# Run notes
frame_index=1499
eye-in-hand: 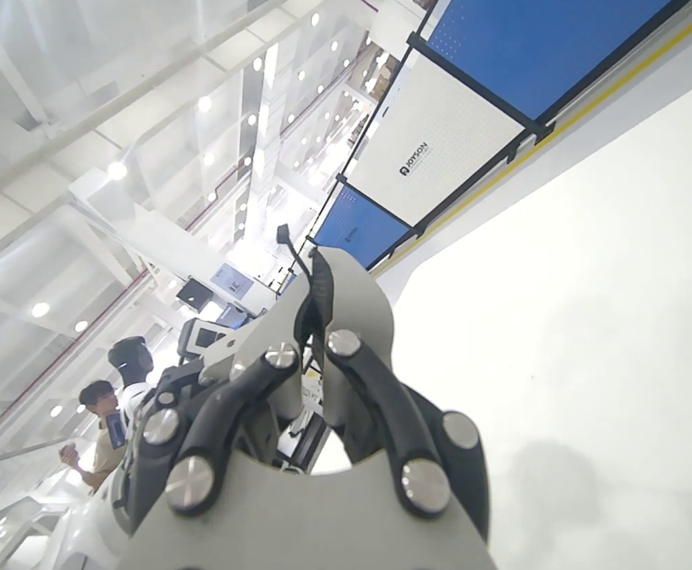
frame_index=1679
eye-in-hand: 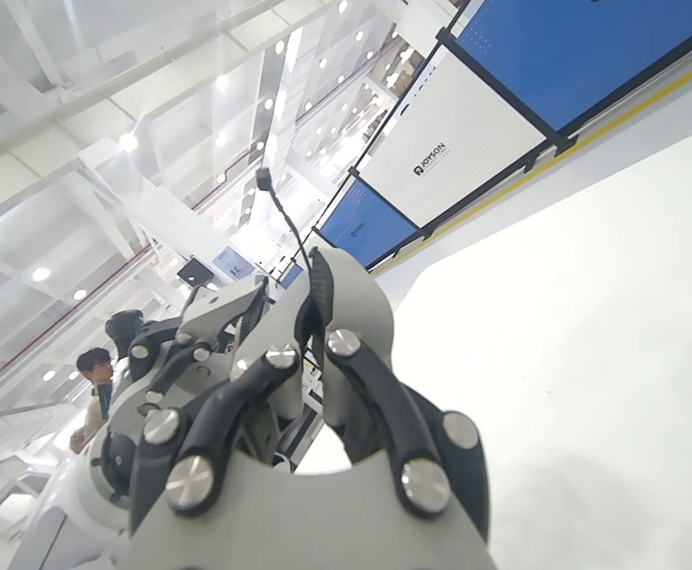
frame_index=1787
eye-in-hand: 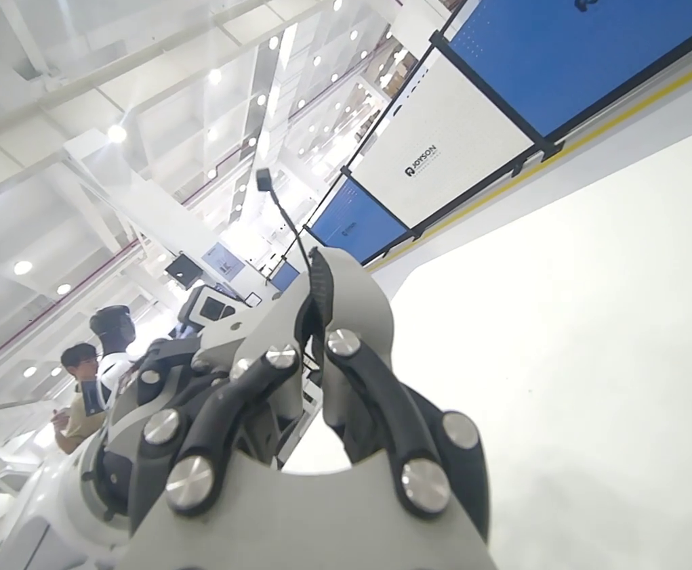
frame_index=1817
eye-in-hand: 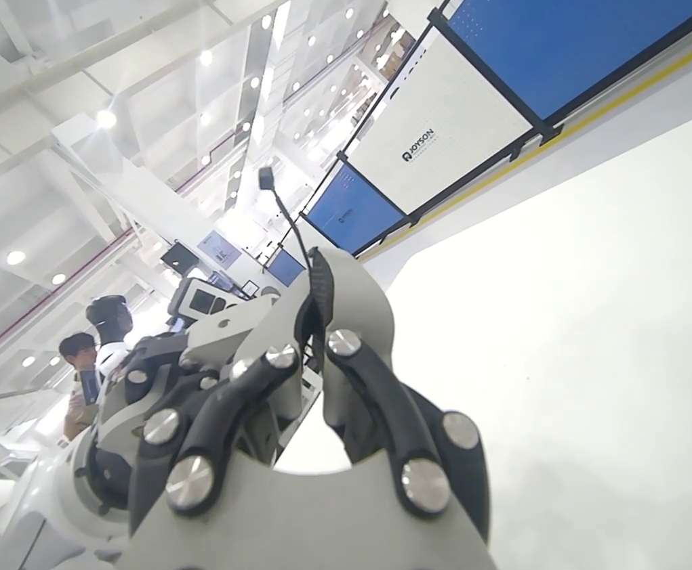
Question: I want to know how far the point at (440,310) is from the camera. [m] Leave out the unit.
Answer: 0.46

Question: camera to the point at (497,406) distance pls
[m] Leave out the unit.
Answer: 0.28

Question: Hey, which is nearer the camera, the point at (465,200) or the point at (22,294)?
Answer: point at (465,200)

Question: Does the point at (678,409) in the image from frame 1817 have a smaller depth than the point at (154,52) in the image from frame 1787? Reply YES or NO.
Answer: YES

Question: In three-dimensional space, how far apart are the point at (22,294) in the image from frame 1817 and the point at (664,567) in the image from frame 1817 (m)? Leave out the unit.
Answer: 9.09

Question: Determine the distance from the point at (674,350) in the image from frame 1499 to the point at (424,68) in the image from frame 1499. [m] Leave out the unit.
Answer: 2.47

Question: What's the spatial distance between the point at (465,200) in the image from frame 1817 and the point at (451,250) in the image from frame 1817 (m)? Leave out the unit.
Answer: 2.12

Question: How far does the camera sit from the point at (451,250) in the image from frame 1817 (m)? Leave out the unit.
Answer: 0.56

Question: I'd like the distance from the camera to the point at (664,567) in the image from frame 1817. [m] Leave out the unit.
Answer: 0.15

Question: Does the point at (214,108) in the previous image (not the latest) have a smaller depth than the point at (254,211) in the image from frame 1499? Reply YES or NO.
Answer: YES

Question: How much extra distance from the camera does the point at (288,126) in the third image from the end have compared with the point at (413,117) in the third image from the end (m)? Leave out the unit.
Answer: 4.98

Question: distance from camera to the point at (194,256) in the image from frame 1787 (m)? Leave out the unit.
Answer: 5.26

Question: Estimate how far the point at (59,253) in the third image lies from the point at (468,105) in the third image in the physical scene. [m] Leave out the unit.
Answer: 7.87

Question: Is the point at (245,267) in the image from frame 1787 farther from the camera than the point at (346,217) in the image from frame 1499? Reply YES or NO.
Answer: YES

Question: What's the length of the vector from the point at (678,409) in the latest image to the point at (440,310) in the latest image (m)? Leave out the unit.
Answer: 0.28

